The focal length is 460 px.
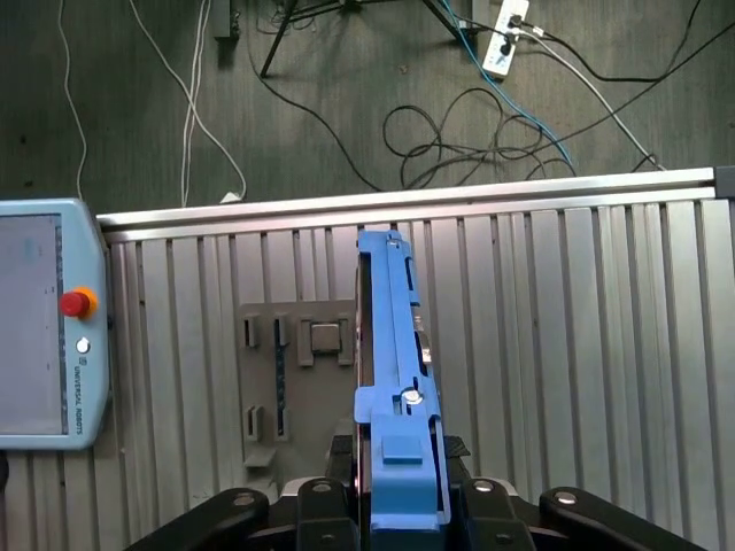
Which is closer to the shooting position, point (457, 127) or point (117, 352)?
point (117, 352)

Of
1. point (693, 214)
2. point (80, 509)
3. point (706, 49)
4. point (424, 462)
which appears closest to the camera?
point (424, 462)

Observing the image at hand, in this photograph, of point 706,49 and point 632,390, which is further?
point 706,49

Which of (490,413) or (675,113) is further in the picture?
(675,113)

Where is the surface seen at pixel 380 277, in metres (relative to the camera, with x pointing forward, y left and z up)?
(0.202, -0.007, 0.002)

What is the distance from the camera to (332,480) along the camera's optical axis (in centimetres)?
11.7

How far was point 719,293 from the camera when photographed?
1.744 ft

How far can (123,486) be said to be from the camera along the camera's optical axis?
566 millimetres

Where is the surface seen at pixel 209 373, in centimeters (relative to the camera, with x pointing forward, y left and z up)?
(56.2, 19.2, -11.5)

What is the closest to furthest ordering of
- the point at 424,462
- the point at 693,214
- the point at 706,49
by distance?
the point at 424,462
the point at 693,214
the point at 706,49

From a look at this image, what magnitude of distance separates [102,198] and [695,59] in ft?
6.20

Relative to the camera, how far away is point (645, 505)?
535 millimetres

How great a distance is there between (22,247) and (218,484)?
371mm

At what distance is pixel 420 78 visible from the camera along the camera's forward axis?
4.555 ft

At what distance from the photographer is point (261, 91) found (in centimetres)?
141.6

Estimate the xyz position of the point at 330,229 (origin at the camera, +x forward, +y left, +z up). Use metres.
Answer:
(0.559, 0.042, 0.063)

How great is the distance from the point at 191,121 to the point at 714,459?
1498 mm

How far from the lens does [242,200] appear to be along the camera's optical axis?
1415 mm

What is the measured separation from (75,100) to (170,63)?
0.34m

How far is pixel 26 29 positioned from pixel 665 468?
2026 millimetres

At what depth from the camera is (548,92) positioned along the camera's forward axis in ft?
4.53

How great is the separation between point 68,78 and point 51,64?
0.07 meters

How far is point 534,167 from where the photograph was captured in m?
1.38
